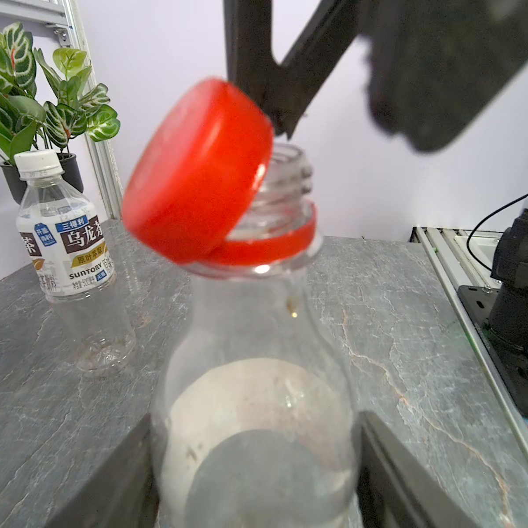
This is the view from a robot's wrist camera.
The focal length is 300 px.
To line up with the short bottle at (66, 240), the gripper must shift left.
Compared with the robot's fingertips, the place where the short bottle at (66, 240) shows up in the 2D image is higher.
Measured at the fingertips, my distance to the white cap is 0.252 m.
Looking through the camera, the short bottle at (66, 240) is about 0.248 m away.
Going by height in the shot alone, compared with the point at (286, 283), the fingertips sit lower.
